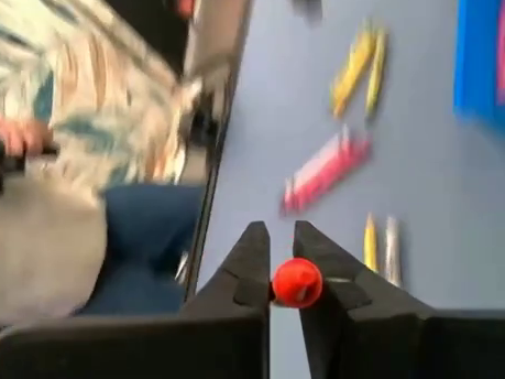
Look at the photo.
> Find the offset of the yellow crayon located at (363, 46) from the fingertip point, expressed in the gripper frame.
right 4.0 in, up 2.1 in and forward 10.9 in
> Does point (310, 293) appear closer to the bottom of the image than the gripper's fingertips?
yes
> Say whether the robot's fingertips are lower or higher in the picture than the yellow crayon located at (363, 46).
lower
